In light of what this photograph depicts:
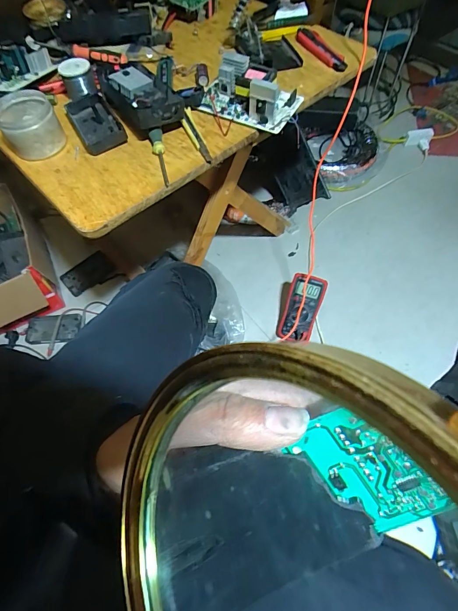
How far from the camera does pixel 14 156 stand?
529 millimetres

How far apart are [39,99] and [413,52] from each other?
1.735 metres

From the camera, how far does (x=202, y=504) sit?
83mm

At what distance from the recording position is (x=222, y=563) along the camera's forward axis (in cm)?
8.1

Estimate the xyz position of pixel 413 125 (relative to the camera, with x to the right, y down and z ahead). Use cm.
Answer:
(75.0, -73.0, 138.0)

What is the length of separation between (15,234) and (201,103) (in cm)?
70.7

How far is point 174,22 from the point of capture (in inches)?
28.22

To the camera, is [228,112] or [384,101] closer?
[228,112]

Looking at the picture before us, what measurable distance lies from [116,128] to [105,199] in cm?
13.5

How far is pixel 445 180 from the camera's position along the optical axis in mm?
1217

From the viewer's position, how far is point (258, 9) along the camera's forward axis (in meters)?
0.706

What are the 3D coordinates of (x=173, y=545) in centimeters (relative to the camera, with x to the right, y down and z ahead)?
(-1.3, 5.8, 8.2)

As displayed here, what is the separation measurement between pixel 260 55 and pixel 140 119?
0.276 metres

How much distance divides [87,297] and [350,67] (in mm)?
866

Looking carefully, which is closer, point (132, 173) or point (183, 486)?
point (183, 486)

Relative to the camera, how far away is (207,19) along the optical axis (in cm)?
70.8

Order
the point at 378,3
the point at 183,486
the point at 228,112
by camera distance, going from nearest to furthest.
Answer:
1. the point at 183,486
2. the point at 228,112
3. the point at 378,3

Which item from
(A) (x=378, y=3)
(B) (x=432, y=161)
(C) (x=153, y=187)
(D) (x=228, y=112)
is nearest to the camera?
(C) (x=153, y=187)

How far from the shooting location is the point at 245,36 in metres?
0.636

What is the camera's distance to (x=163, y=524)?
3.25 inches

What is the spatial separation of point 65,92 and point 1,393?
0.585m

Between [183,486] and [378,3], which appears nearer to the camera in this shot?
[183,486]

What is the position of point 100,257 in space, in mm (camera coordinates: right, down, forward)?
(-412, -153, 1095)
